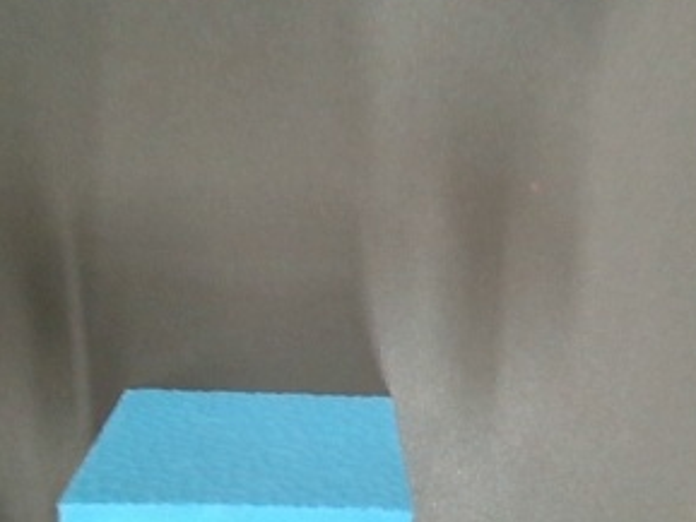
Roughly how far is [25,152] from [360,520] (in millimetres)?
106

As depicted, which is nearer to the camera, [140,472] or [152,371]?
[140,472]

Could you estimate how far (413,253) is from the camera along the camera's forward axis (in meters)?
0.205

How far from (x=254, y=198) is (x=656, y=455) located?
4.39 inches

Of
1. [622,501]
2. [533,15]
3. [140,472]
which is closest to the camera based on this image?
[140,472]

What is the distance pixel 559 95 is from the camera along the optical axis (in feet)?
0.658

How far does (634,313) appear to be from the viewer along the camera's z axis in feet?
0.688

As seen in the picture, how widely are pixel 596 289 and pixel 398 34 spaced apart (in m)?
0.070

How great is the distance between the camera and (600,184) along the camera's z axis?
204mm

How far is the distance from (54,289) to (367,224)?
0.069 m

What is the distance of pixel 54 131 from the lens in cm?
19.8

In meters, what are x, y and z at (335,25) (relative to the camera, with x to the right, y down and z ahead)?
(-0.002, -0.048, 0.196)

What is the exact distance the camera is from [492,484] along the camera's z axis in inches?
8.49

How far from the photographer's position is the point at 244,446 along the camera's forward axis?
0.174 meters

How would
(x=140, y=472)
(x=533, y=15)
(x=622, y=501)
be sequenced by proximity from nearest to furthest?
(x=140, y=472), (x=533, y=15), (x=622, y=501)

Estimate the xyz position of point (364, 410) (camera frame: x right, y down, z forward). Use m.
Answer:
(0.004, 0.032, 0.200)

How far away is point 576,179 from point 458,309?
38mm

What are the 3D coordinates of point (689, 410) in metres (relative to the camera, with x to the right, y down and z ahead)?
(0.081, 0.035, 0.215)

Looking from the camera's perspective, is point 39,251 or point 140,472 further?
point 39,251

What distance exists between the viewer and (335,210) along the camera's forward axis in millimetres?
203

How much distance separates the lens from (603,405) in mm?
213

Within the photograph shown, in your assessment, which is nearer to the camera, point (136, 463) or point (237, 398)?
point (136, 463)
